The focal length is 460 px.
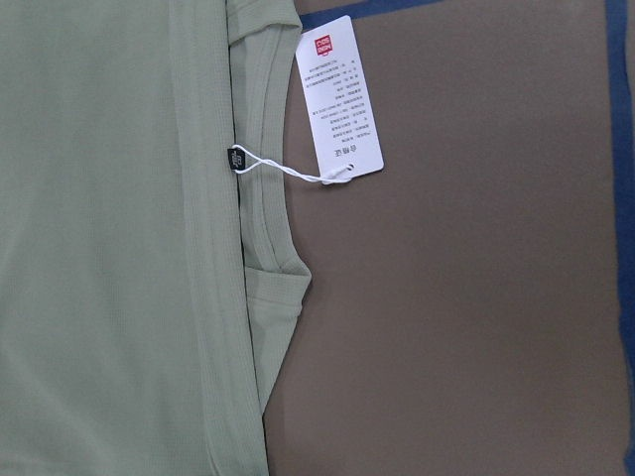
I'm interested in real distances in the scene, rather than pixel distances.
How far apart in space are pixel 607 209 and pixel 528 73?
84mm

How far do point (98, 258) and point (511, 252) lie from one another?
0.285 m

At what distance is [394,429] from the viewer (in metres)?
0.268

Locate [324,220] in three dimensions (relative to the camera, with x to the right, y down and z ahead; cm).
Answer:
(0.4, -1.0, 28.6)

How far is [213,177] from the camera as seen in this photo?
0.304 metres

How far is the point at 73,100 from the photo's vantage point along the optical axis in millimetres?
356

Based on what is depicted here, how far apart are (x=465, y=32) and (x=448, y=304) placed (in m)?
0.156

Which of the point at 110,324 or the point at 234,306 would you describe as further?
the point at 110,324

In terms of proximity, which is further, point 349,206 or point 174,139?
point 174,139

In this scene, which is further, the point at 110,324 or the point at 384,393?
the point at 110,324

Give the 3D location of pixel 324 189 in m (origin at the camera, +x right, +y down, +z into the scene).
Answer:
(0.004, -0.029, 0.287)

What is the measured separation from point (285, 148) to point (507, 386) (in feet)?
0.630

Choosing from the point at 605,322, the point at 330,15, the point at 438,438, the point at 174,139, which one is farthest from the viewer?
the point at 174,139

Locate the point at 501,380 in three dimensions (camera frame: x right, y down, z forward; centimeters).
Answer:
(9.9, 7.8, 24.9)

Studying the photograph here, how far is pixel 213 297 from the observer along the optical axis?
0.994 ft

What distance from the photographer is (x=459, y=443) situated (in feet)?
0.838

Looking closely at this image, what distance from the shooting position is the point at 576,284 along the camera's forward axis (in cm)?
23.9

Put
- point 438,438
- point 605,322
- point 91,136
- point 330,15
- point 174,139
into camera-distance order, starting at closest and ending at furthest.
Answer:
point 605,322, point 438,438, point 330,15, point 174,139, point 91,136

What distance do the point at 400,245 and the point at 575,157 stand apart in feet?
0.339

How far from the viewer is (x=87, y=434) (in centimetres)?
34.0

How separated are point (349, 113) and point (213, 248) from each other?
124 mm

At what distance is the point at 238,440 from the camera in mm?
295

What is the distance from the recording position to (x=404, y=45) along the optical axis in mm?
272
